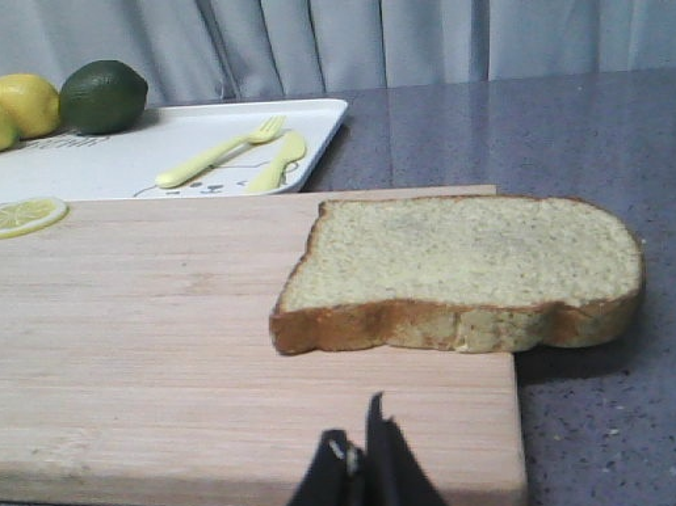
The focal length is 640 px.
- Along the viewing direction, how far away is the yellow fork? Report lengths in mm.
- 519 millimetres
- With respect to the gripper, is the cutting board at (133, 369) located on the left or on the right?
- left
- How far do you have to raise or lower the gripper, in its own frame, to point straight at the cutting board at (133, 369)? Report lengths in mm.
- down: 42 millimetres
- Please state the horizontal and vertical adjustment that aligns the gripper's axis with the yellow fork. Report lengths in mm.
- left: 110 millimetres, then up: 1 millimetre
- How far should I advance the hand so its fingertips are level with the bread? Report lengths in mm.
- 147 millimetres
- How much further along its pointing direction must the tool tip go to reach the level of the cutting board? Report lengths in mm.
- 127 millimetres
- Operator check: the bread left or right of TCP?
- right
